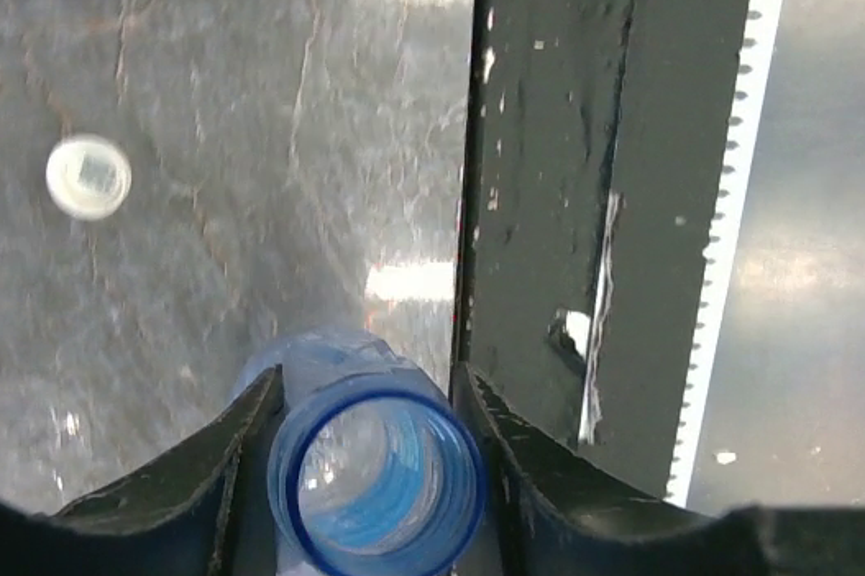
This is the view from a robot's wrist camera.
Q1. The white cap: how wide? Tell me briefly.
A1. 1.3 inches, roughly.

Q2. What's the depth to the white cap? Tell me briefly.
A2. 10.2 inches.

